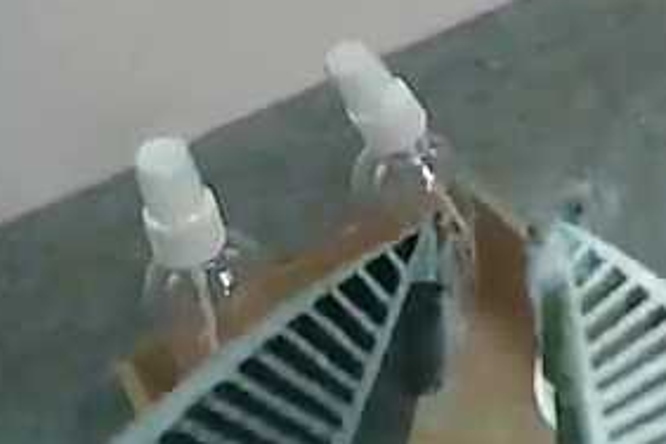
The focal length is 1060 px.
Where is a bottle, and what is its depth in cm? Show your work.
Pixel: (405, 173)
Edges: (383, 211), (458, 176)
Apparent size = sqrt((458 - 383)^2 + (211 - 176)^2) = 83 px
Physical size: about 3.1 cm
Depth = focal length * physical size / apparent size = 1060 * 3.1 / 83 = 39.6 cm
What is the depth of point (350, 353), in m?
0.108
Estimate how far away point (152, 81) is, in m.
0.510
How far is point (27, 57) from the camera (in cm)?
47.1
